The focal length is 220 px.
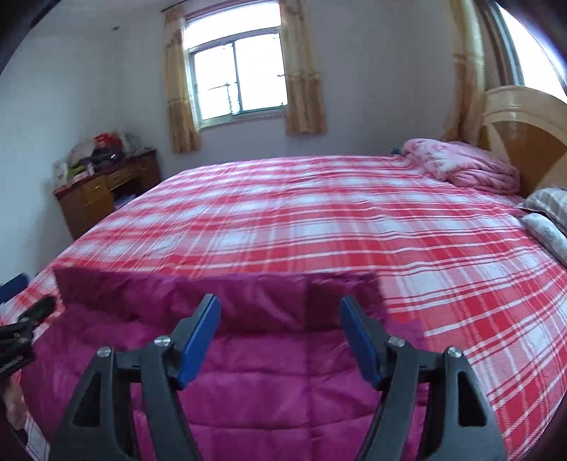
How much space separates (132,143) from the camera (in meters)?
1.937

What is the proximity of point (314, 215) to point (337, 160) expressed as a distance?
0.679 meters

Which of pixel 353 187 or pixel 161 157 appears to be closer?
pixel 353 187

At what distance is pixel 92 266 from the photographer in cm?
39.0

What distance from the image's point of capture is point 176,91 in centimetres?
162.1

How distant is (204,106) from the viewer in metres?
1.869

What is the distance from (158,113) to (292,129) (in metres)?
1.511

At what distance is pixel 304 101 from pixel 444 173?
1.425 metres

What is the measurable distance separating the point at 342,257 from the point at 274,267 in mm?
110

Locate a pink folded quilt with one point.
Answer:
[468, 167]

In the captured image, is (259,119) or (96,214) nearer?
(96,214)

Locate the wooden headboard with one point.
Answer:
[525,142]

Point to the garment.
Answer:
(248, 372)

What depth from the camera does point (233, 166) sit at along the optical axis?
1.174 meters

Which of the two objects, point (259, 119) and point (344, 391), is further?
point (259, 119)

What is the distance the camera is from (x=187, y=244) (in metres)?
0.430

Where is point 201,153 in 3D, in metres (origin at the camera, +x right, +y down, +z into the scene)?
(-0.801, -0.929, 2.041)

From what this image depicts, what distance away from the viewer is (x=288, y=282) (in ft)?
0.705

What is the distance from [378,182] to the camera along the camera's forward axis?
2.186 ft

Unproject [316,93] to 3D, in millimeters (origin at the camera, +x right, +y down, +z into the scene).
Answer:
(335, -1288, 1542)
